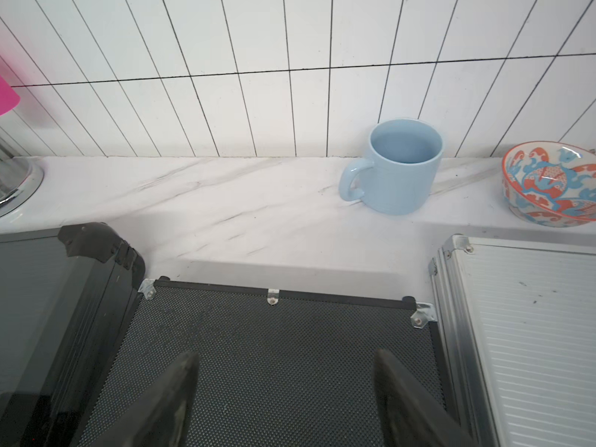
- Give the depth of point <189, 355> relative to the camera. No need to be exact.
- about 9 cm
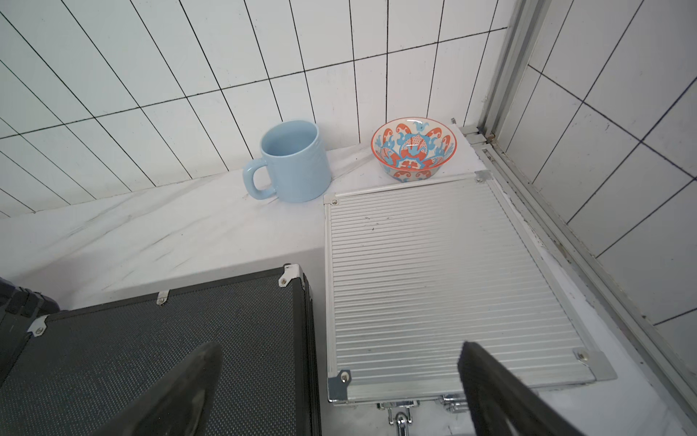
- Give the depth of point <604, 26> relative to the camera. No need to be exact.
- about 27 cm
